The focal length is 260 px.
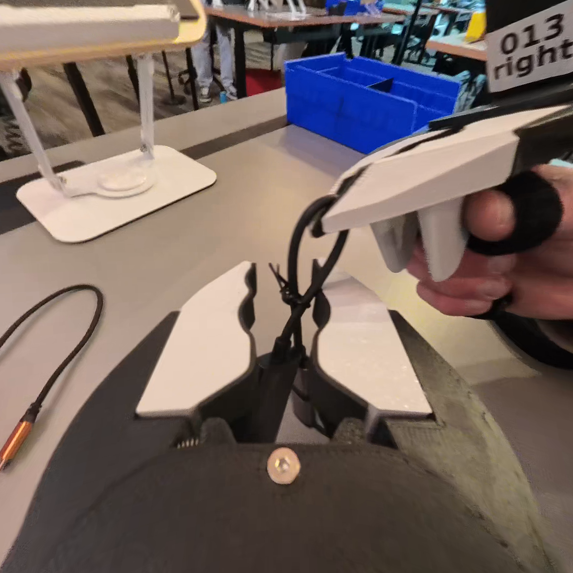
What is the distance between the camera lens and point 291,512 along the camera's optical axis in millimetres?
44

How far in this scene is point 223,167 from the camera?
43.1cm

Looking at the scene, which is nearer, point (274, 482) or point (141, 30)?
point (274, 482)

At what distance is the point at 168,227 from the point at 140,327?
14.6 cm

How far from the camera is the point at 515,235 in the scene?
10.3 centimetres

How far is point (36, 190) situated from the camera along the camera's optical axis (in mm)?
345

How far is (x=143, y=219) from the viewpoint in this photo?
1.088 feet

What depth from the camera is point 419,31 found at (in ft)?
13.995

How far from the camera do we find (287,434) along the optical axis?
0.193m

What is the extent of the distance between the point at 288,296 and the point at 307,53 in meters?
3.682

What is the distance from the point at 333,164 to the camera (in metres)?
0.469

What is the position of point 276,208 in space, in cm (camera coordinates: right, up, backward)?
(-1.5, 11.2, -37.0)

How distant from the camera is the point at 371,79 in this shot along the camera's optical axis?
0.593 m

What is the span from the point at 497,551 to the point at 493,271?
0.134m

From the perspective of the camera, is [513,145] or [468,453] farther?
[513,145]

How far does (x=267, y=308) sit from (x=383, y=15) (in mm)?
3949

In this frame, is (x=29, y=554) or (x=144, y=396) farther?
(x=144, y=396)

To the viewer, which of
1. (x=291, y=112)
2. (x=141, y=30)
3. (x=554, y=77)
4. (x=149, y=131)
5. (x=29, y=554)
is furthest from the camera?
(x=291, y=112)

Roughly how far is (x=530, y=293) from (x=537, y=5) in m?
0.143

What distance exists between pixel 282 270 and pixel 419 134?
18.5cm

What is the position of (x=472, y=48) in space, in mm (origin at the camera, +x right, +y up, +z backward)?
(899, 1156, -1261)

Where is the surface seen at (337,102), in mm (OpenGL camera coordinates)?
(92, 338, -476)

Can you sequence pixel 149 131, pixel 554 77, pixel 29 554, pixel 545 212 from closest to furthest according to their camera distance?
pixel 29 554 < pixel 545 212 < pixel 554 77 < pixel 149 131
